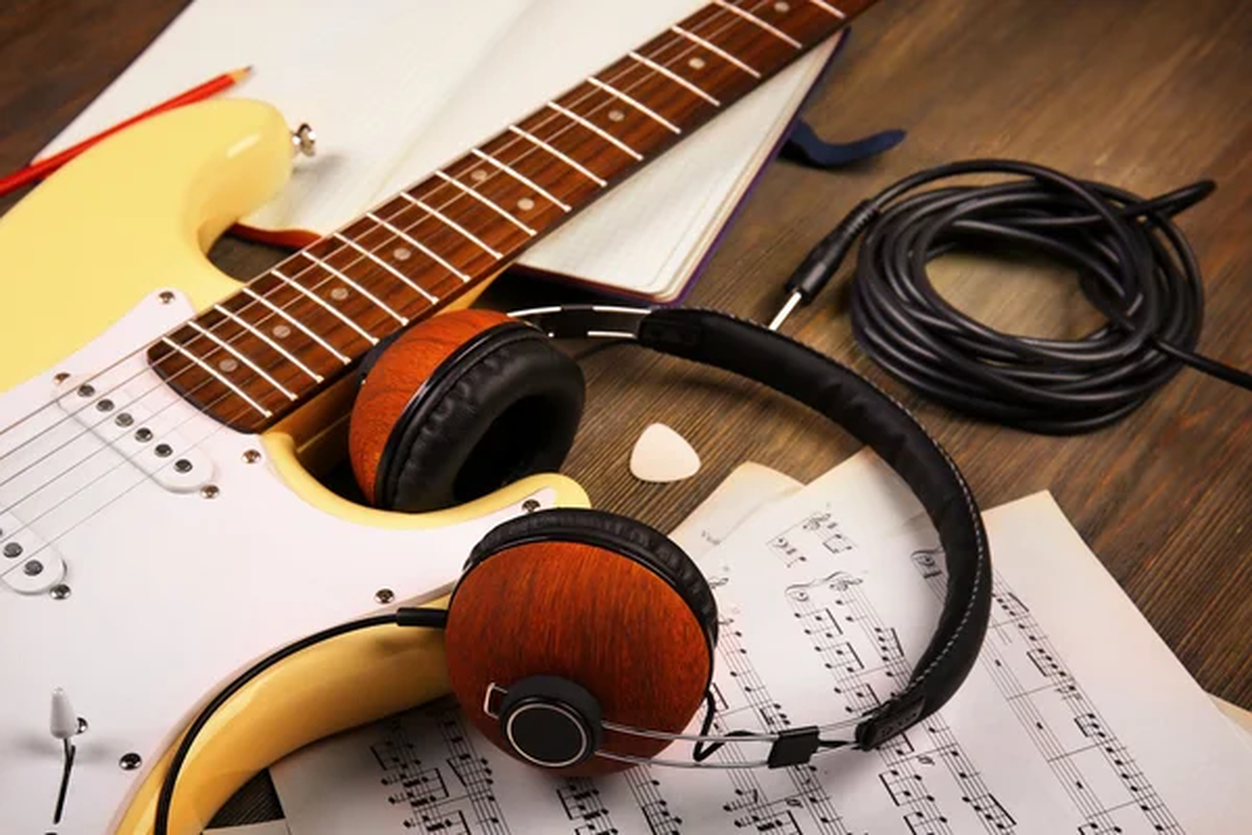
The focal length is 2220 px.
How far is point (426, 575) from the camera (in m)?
0.724
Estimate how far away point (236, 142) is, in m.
0.877
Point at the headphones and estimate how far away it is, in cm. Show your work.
Pixel: (591, 575)
Edges: (353, 468), (985, 631)
Size in pixels = sqrt((985 - 353)**2 + (631 - 468)**2) = 653 px
Real size ~ 20.8 cm
Distance = focal length * real size / size in pixels = 2220 * 20.8 / 653 = 70.7 cm
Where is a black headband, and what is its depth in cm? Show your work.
Pixel: (858, 422)
Edges: (687, 309), (983, 635)
Size in pixels = sqrt((983 - 687)**2 + (635 - 309)**2) = 440 px
Real size ~ 15.8 cm
Distance = focal length * real size / size in pixels = 2220 * 15.8 / 440 = 79.7 cm
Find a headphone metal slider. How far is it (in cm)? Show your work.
Pixel: (585, 320)
Edges: (510, 314), (639, 322)
Size in pixels = sqrt((639 - 510)**2 + (322 - 314)**2) = 129 px
Real size ~ 5.0 cm
Distance = focal length * real size / size in pixels = 2220 * 5.0 / 129 = 86.0 cm
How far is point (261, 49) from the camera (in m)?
0.980
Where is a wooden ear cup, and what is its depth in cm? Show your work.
Pixel: (579, 637)
Edges: (445, 641), (714, 635)
Size in pixels = sqrt((714 - 445)**2 + (641 - 635)**2) = 269 px
Real size ~ 8.0 cm
Distance = focal length * real size / size in pixels = 2220 * 8.0 / 269 = 66.0 cm
